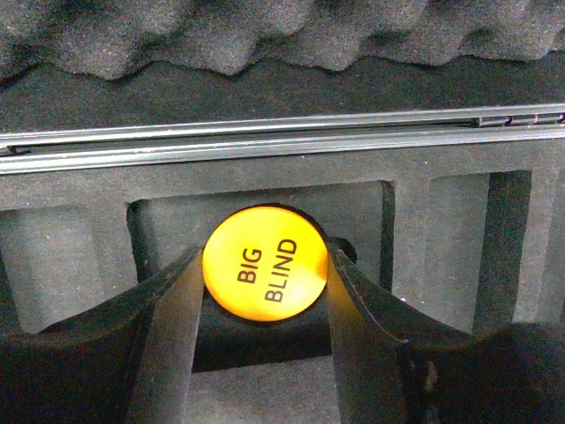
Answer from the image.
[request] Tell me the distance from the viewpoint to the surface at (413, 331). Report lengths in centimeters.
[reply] Around 7.3 cm.
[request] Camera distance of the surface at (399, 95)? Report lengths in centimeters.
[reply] Estimated at 11.8 cm.
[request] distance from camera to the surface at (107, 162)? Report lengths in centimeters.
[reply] Its depth is about 11.3 cm.
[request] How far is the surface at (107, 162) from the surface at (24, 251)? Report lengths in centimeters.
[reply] I'd say 5.8 cm.
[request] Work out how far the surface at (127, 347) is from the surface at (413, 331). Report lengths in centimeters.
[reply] ~5.3 cm
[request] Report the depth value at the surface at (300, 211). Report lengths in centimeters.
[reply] That's 14.2 cm.
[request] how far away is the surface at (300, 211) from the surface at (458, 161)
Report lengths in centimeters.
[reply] About 5.8 cm.
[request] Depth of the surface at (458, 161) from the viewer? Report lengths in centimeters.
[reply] Close to 13.2 cm.
